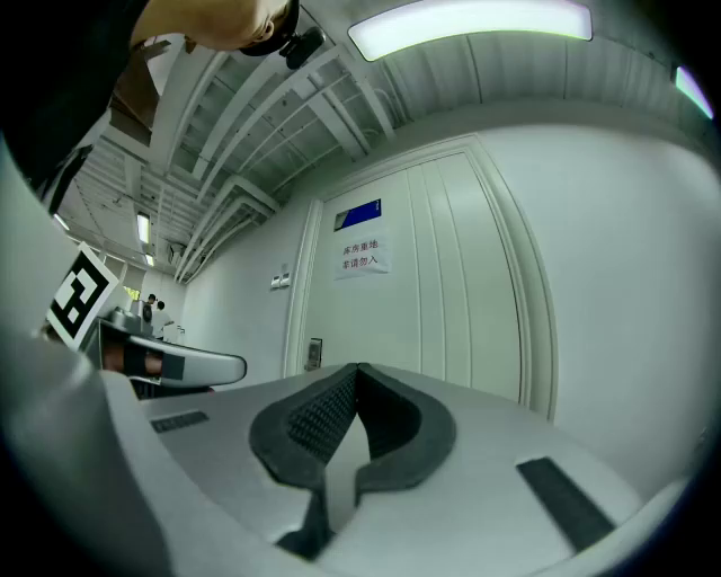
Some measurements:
(1) camera distance: pixel (483, 357) less than pixel (228, 259)? (yes/no)
Solution: Yes.
(2) I wonder if pixel (428, 162) is further away from the camera than pixel (251, 339). (yes/no)
Solution: No.
(3) 90 centimeters: is pixel (295, 204) farther than that from the camera? (yes/no)
Solution: Yes.
(4) Kindly provide the distance between pixel (228, 259) and pixel (295, 204).
Solution: Roughly 136.8 centimeters.
(5) Looking at this photo, what's the depth of pixel (438, 283)?
Solution: Roughly 55.9 centimeters.
(6) I'd like to know the distance between pixel (428, 162) and pixel (251, 339).
Solution: Roughly 153.4 centimeters.
(7) Say the depth of pixel (386, 314).
Solution: Roughly 62.2 centimeters.
